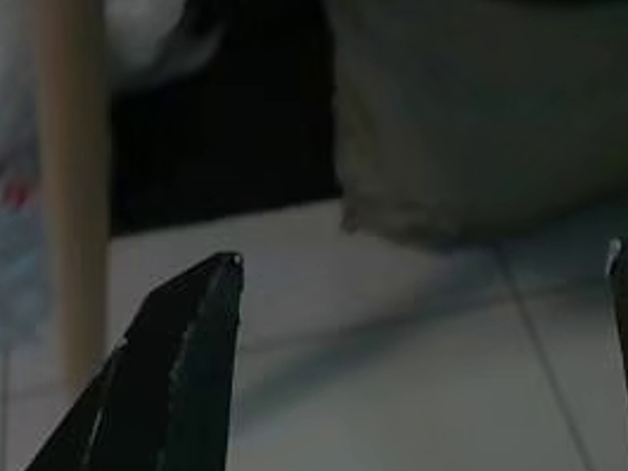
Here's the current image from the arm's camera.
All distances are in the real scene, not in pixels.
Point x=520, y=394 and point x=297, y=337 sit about 8.8 in from each other.
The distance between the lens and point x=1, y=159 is 38.2 in.
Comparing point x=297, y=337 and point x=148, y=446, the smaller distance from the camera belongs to point x=148, y=446.
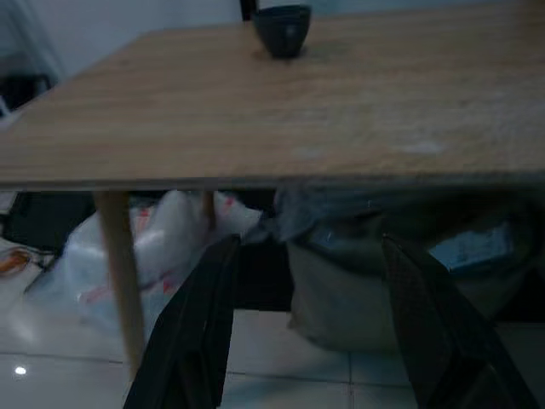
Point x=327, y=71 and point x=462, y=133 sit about 8.7 in from each other.
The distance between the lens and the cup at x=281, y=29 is 19.3 in.
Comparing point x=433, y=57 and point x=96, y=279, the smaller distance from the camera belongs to point x=433, y=57.
